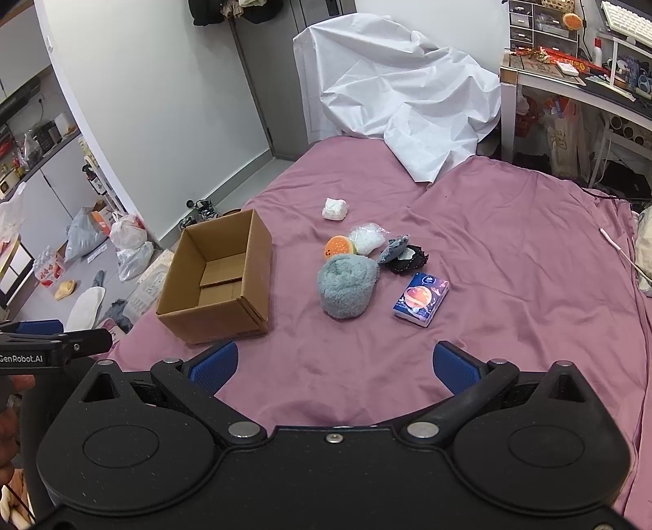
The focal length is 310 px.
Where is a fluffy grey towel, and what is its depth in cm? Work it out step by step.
Pixel: (347, 278)
Edges: (333, 317), (355, 254)
Span in the image = sqrt((355 - 333)^2 + (317 - 254)^2) = 67 px
Physical span ≈ 9.2 cm
Distance from the camera = focal length * physical span / span in the image = 310 * 9.2 / 67 = 42.6 cm
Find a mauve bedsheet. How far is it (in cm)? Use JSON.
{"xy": [542, 291], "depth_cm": 37.5}
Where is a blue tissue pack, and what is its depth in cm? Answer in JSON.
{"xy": [422, 297], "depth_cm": 39.4}
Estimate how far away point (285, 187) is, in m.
0.697
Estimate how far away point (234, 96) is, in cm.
144.3
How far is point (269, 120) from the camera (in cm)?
164.4
